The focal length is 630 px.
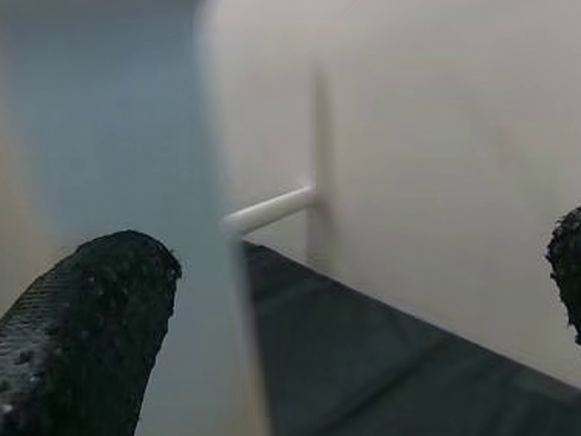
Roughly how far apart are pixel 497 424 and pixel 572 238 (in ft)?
1.862

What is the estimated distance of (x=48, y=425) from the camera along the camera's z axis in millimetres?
63

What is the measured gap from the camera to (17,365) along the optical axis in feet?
0.211

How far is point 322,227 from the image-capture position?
0.870m

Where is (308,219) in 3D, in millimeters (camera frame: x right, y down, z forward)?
(27, 2, 884)

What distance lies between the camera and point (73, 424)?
67 mm

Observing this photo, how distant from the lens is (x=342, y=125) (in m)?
0.813

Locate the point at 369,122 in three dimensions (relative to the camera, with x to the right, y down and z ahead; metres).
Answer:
(0.100, -0.121, 0.786)

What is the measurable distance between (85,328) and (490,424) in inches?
23.71

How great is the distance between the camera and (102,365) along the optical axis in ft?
0.245

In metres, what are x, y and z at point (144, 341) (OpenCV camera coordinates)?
(-0.020, 0.017, 0.088)

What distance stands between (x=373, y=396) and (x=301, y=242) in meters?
0.304

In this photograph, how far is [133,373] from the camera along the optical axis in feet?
0.273

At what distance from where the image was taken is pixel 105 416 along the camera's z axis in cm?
7.4

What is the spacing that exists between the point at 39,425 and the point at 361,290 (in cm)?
80.5

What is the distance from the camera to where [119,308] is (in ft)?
0.269
